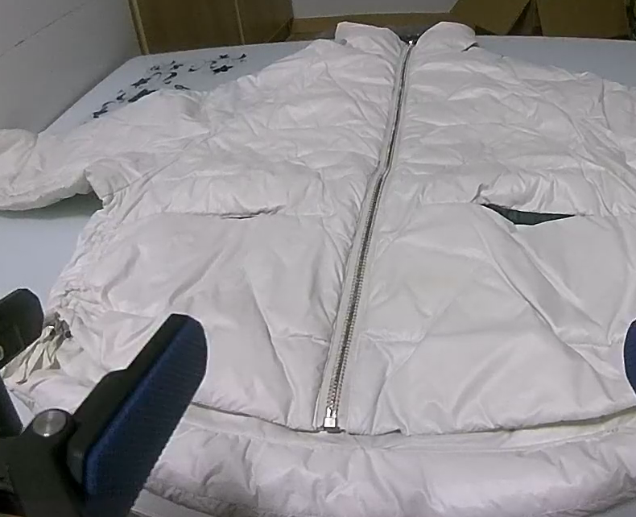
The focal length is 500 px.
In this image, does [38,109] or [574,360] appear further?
[38,109]

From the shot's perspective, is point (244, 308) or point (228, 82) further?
point (228, 82)

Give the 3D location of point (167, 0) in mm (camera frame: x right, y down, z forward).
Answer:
(-437, -663, 1166)

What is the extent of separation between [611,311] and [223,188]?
1.160 ft

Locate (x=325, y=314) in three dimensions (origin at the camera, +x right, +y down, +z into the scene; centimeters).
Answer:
(0.5, 3.9, 35.0)

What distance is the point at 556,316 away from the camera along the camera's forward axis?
29.6 cm

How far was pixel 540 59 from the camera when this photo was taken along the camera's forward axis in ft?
2.102

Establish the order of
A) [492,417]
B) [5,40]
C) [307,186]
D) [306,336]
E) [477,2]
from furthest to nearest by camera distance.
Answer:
1. [477,2]
2. [5,40]
3. [307,186]
4. [306,336]
5. [492,417]

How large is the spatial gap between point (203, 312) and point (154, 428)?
10.54 inches

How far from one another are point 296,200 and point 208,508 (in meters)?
0.278

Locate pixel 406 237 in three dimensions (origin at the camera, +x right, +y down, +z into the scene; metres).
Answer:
(0.069, -0.016, 0.384)

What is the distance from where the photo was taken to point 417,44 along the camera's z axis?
67.6 centimetres

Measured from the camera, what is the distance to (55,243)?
512 mm

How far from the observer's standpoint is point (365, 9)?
76.63 inches

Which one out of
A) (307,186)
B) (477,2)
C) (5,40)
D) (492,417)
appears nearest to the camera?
(492,417)

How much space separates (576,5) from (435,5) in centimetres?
71.3

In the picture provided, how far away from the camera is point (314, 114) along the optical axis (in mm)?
573

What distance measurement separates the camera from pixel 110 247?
431mm

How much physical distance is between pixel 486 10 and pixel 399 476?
5.044 feet

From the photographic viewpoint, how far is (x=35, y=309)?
0.129 m

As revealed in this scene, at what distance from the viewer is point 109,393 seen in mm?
88

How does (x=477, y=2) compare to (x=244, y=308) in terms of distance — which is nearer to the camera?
(x=244, y=308)

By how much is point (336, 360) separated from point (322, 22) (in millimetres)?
2028
